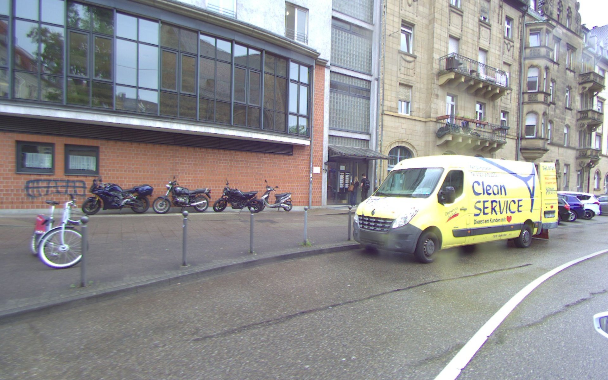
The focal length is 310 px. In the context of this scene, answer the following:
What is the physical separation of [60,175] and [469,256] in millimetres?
12875

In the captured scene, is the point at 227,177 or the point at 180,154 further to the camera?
the point at 227,177

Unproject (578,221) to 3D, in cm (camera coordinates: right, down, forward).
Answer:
(1371, 141, 1571)

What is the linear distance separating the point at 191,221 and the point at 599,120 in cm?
4586

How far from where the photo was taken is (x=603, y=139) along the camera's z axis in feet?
118

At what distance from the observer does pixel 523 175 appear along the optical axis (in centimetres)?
911

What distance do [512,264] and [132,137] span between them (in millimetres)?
13255

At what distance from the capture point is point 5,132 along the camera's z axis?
32.5 feet

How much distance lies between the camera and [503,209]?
8.45 m

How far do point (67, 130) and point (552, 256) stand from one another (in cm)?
1477

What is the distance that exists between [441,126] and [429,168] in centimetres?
1274

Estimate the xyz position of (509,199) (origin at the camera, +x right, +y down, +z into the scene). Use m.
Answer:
(5.60, 0.19, 8.60)

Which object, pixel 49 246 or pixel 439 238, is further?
pixel 439 238

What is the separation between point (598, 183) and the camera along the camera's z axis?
35.7 meters

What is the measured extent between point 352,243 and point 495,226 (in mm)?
3683

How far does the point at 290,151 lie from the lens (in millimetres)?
15138

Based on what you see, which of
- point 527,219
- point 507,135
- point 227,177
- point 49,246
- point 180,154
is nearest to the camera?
point 49,246

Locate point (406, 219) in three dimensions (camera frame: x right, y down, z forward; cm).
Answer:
(214, 56, 664)

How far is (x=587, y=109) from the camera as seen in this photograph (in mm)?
30852

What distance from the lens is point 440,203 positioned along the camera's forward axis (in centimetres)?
703

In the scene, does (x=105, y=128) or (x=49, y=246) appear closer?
(x=49, y=246)

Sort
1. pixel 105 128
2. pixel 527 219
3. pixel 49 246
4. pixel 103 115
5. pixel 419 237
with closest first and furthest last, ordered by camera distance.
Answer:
pixel 49 246
pixel 419 237
pixel 527 219
pixel 103 115
pixel 105 128

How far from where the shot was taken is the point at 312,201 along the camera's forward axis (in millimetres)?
15919
